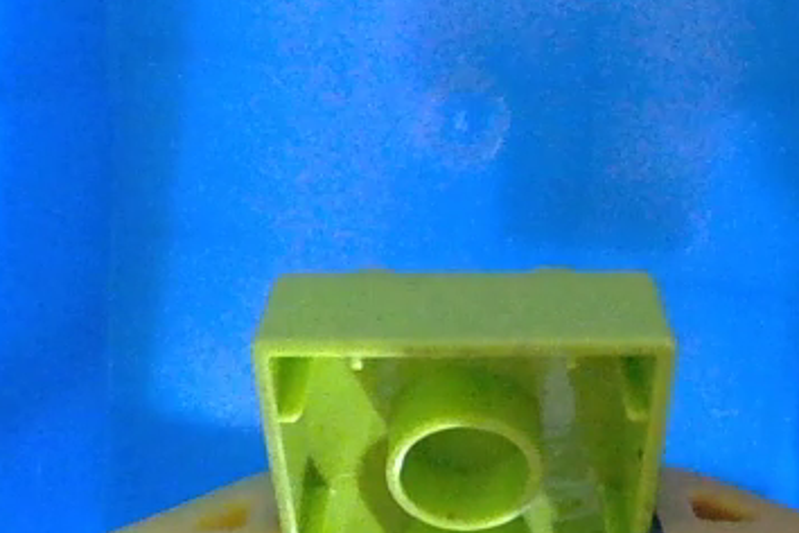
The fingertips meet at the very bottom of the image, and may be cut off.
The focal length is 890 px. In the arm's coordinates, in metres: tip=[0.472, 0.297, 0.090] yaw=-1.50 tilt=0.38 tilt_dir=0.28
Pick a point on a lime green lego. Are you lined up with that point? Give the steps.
Lime green lego: pixel (463, 421)
Going straight down, the gripper lands at: (470, 520)
Offset right in the picture ≈ 0.001 m
Offset up in the picture ≈ 0.019 m
Picture right, in the arm's axes = (cos(yaw), sin(yaw)) = (cos(-1.50), sin(-1.50)) = (0.071, -0.997)
Picture up, in the arm's axes = (-sin(yaw), cos(yaw)) = (0.997, 0.071)
Move = offset right * picture right + offset up * picture up = 0.001 * (0.071, -0.997) + 0.019 * (0.997, 0.071) = (0.019, 0.000) m
Goal = tip + move = (0.472, 0.297) + (0.019, 0.000) = (0.491, 0.297) m
Length of the move = sqrt(0.019^2 + 0.000^2) = 0.019 m
Lined up (within 0.02 m)? 0.019 < 0.02, so yes
